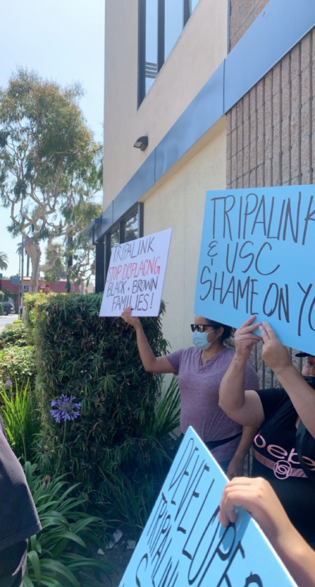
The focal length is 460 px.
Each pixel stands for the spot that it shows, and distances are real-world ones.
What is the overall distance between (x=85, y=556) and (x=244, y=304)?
223 cm

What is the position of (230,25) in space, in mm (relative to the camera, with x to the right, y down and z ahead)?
(682, -2492, 4277)

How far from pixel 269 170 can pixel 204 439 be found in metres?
1.99

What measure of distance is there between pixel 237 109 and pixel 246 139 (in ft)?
1.23

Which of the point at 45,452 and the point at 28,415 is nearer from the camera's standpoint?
the point at 45,452

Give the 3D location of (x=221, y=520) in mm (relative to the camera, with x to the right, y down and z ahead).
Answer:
(155, 548, 1110)

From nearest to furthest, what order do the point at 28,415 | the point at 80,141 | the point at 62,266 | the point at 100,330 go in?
the point at 100,330, the point at 28,415, the point at 80,141, the point at 62,266

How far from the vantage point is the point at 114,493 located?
3.48 metres

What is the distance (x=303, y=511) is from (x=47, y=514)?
72.4 inches

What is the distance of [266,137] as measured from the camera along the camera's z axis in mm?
3447

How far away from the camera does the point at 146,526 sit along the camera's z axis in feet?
5.41

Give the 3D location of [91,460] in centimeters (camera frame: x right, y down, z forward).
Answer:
(-52, 130, 358)

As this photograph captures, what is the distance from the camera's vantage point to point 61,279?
63.8 meters

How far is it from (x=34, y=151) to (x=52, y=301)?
78.4ft

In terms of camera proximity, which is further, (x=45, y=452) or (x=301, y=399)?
(x=45, y=452)

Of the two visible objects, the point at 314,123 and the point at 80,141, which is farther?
the point at 80,141

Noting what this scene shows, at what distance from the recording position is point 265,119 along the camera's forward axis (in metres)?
3.46

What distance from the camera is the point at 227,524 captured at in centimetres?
110

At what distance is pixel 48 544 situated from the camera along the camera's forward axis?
2850mm

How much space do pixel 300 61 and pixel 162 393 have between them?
3765 mm

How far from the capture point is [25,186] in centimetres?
2616

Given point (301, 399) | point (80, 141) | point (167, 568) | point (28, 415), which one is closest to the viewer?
point (167, 568)

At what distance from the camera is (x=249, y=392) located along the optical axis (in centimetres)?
213
